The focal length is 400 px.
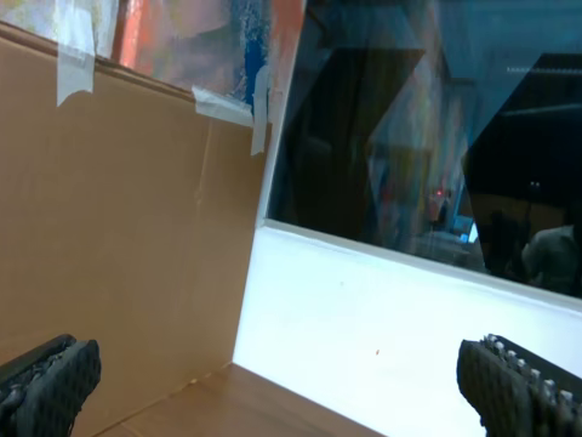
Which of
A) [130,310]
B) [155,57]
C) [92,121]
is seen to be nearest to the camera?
[92,121]

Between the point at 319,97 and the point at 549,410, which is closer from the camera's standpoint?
the point at 549,410

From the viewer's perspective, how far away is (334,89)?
89.1 cm

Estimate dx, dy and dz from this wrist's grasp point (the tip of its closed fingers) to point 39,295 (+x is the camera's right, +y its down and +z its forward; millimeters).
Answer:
(-334, 69, 420)

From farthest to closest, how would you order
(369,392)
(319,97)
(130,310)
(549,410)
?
(319,97)
(369,392)
(130,310)
(549,410)

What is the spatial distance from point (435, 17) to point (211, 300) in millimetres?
751

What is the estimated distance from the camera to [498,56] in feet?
2.467

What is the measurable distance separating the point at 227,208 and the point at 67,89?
39.8 cm

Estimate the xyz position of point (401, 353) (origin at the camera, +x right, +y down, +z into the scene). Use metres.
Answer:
(0.227, 0.278, 0.813)

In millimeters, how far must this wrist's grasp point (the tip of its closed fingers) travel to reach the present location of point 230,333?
911

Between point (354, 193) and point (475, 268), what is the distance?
0.287 m

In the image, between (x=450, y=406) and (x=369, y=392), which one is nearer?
(x=450, y=406)

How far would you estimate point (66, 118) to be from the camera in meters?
0.492

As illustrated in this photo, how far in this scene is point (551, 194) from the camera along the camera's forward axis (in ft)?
2.362

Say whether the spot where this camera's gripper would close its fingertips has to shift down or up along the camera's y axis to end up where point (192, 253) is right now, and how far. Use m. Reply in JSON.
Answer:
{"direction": "down", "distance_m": 0.033}

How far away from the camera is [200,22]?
0.653 m

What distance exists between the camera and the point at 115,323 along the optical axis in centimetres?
64.1

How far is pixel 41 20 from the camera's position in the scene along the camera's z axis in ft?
1.480

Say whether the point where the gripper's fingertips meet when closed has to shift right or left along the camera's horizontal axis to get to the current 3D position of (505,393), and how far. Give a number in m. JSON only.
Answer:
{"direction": "right", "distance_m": 0.046}

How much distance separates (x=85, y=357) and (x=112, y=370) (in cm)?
66.1

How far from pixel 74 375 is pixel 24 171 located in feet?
1.553

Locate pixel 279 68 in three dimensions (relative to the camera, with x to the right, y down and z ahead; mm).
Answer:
(-26, -333, 875)

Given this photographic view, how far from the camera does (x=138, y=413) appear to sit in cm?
73.8

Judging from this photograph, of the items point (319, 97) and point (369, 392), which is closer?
point (369, 392)

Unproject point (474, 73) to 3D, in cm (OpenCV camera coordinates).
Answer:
(35.6, -28.2, 76.9)

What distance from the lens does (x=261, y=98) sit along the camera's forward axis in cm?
84.2

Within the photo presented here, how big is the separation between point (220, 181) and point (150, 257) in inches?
8.17
